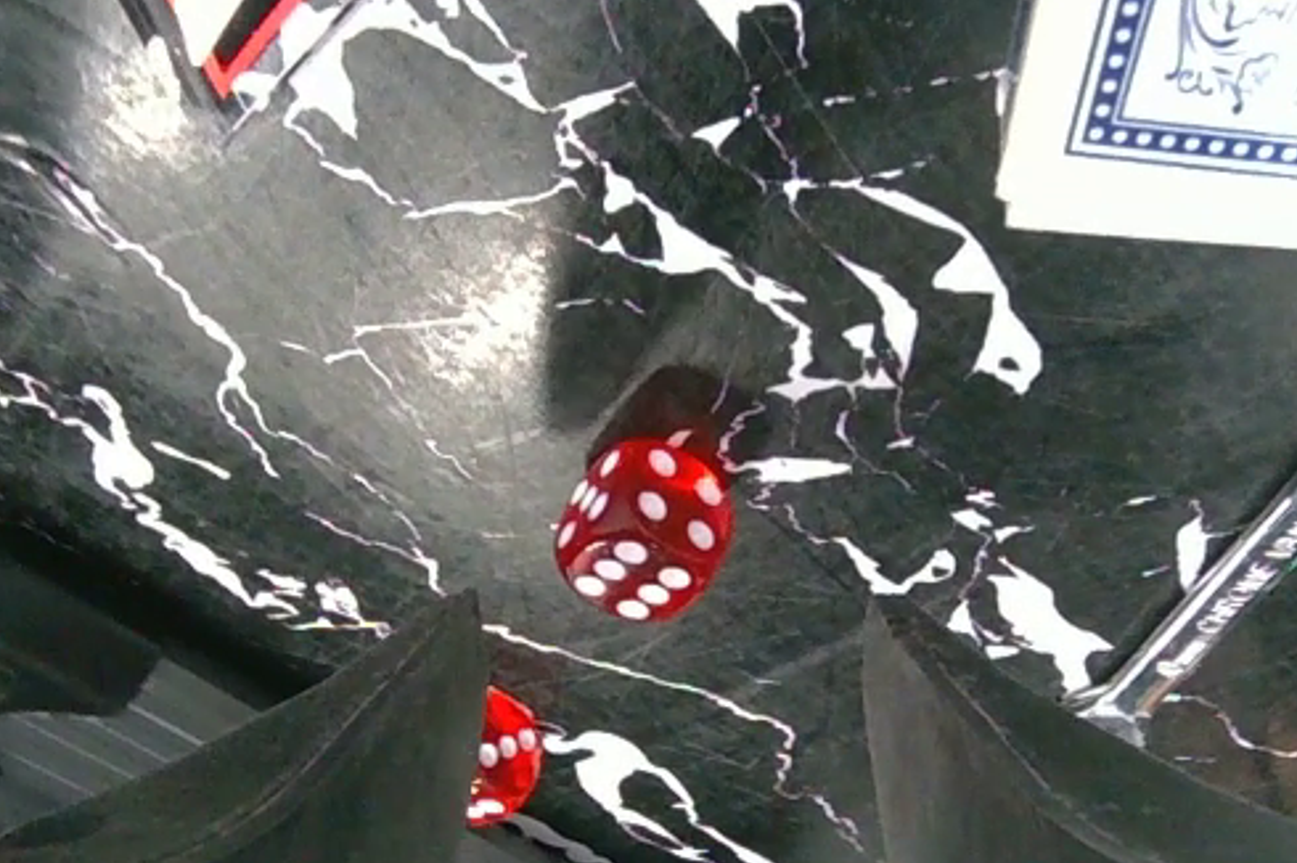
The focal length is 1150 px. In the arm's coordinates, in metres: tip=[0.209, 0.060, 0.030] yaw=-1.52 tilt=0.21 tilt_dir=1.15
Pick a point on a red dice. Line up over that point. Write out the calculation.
Red dice: pixel (647, 522)
Spot straight below the gripper: (671, 610)
Offset right in the picture ≈ -0.003 m
Offset up in the picture ≈ 0.012 m
Picture right, in the arm's axes = (cos(yaw), sin(yaw)) = (cos(-1.52), sin(-1.52)) = (0.051, -0.999)
Picture up, in the arm's axes = (-sin(yaw), cos(yaw)) = (0.999, 0.051)
Move = offset right · picture right + offset up · picture up = -0.003 · (0.051, -0.999) + 0.012 · (0.999, 0.051) = (0.012, 0.004) m
Goal = tip + move = (0.209, 0.060) + (0.012, 0.004) = (0.221, 0.064) m
Distance to move = √(0.012² + 0.004²) = 0.013 m
Lined up already (within 0.02 m)? 0.013 < 0.02, so yes
